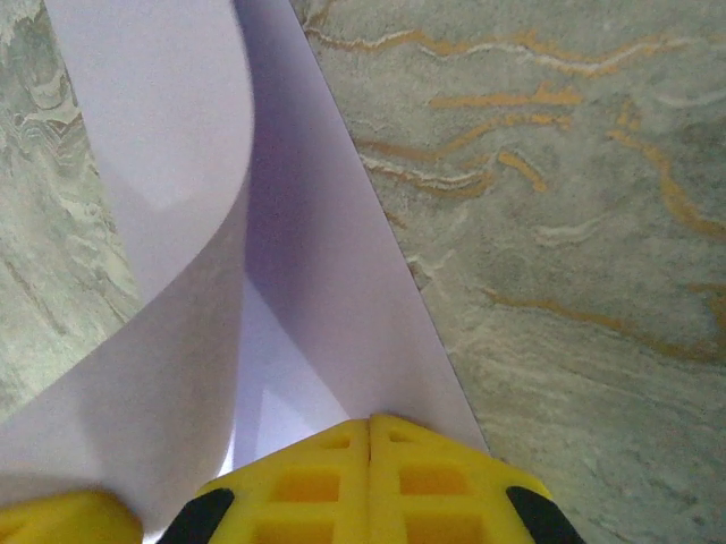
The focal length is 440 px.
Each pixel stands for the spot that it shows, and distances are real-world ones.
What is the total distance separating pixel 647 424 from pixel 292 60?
0.087 metres

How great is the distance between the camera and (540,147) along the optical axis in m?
0.062

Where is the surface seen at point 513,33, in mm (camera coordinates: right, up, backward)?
(21, 33, -61)

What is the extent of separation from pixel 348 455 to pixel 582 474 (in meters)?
0.037

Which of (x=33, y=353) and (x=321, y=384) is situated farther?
(x=33, y=353)

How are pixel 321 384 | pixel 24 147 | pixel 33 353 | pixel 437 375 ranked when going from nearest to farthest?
pixel 437 375
pixel 321 384
pixel 24 147
pixel 33 353

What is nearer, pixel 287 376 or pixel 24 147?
pixel 287 376

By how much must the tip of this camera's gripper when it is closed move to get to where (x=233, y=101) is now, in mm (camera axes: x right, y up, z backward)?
(-31, 75, -8)

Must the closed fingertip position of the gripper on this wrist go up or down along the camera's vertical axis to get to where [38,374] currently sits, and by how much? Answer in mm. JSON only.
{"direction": "down", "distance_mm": 34}

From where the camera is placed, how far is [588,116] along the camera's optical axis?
5.7cm

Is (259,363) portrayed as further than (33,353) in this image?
No

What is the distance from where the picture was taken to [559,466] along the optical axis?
7.0 cm

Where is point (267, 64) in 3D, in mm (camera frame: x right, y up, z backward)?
(-20, 44, -92)

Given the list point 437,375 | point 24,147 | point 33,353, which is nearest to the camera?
point 437,375

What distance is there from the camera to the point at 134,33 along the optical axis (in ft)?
0.403

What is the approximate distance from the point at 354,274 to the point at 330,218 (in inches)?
0.48

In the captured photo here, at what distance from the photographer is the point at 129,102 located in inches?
5.28

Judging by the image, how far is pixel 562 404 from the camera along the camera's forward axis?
68 millimetres

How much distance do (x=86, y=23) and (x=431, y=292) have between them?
5.78 inches

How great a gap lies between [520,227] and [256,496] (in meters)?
0.055

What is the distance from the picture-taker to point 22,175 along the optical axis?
8.84 inches

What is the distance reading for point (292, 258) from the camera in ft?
0.319

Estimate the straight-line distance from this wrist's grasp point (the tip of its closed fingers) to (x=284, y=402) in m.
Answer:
0.029

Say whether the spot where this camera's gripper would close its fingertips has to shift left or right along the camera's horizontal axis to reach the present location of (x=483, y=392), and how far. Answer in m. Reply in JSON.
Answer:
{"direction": "right", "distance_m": 0.020}

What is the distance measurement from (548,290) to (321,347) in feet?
0.168

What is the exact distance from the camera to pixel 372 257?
0.272 feet

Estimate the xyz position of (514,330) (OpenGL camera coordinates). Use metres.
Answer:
(0.024, -0.009, -0.070)
